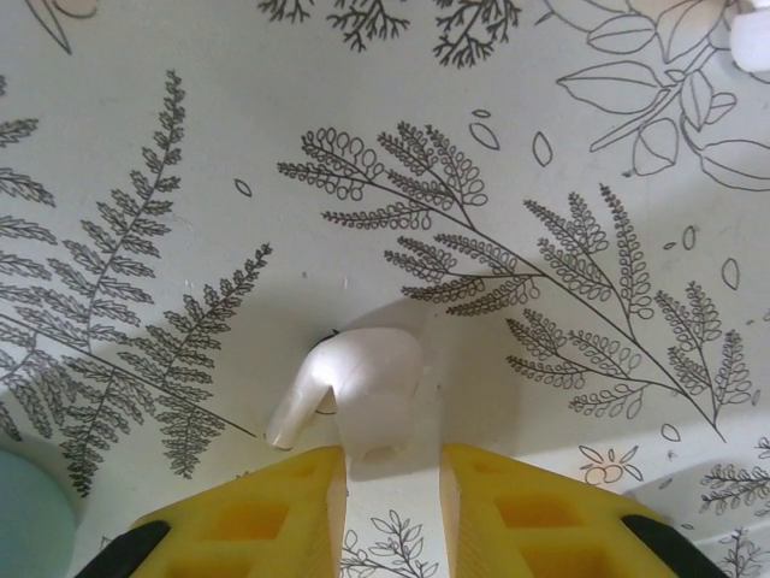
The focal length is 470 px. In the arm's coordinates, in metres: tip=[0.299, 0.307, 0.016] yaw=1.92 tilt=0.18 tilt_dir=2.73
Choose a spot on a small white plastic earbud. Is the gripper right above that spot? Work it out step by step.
Small white plastic earbud: pixel (750, 33)
Going straight down, the gripper lands at: (393, 464)
Offset right in the picture ~ 0.054 m
Offset up in the picture ~ 0.076 m
Picture right, in the arm's axes = (cos(yaw), sin(yaw)) = (cos(1.92), sin(1.92)) = (-0.342, 0.940)
Picture up, in the arm's axes = (-sin(yaw), cos(yaw)) = (-0.940, -0.342)
Move = offset right * picture right + offset up * picture up = 0.054 * (-0.342, 0.940) + 0.076 * (-0.940, -0.342) = (-0.090, 0.025) m
New position = tip + move = (0.299, 0.307) + (-0.090, 0.025) = (0.209, 0.332) m
Distance to move = sqrt((-0.090)**2 + 0.025**2) = 0.093 m
Lined up (within 0.02 m)? 0.093 >= 0.02, so no
